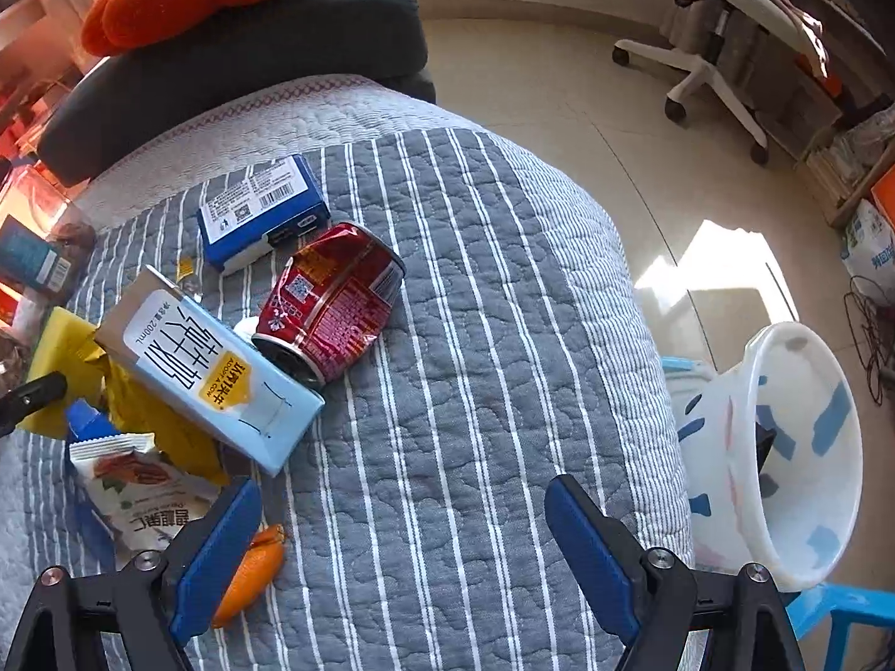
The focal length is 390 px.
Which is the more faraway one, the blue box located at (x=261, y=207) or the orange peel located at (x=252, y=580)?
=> The blue box is more distant.
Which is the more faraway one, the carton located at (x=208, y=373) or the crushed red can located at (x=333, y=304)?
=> The crushed red can is more distant.
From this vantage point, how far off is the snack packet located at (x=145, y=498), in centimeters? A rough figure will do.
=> Estimated at 18 cm.
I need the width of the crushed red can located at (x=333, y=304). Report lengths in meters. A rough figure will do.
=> I'd estimate 0.06 m.
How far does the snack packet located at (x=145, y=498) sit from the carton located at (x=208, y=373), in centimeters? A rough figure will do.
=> Close to 9 cm.
